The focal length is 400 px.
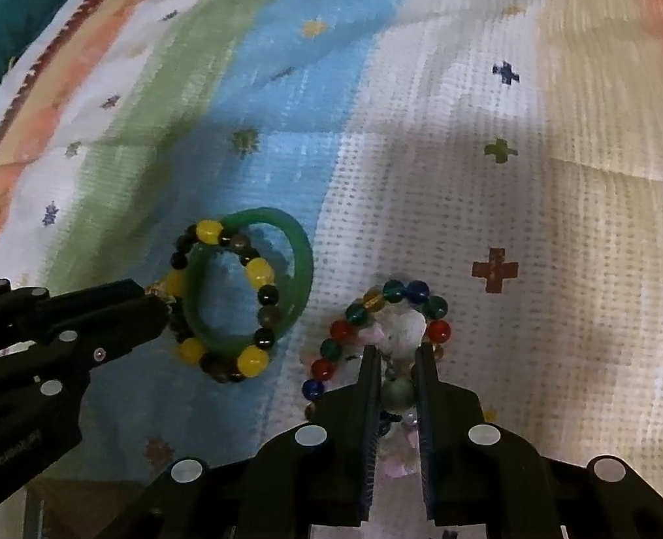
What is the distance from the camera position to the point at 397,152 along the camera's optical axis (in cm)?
19.1

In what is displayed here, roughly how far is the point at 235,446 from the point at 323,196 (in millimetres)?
126

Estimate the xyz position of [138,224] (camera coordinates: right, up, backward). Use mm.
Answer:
(-124, 28, -234)

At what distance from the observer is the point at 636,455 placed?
0.113 metres

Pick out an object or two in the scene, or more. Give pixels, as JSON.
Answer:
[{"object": "multicoloured beaded bracelets", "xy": [368, 303]}]

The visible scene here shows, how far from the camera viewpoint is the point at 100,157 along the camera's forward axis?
0.896ft

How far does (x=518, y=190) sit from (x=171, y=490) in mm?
171

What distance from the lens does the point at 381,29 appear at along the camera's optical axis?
0.762 ft

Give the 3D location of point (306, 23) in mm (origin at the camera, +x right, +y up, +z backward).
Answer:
(-26, 182, -261)

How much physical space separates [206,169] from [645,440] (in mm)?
265

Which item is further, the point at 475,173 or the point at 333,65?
the point at 333,65

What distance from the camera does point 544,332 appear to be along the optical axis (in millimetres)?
142

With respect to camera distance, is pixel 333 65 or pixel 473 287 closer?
pixel 473 287

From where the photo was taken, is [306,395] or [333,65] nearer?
[306,395]

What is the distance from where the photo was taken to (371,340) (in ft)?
0.527

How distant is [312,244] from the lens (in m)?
0.188

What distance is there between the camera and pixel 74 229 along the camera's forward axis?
25.3cm

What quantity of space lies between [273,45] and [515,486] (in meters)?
0.296
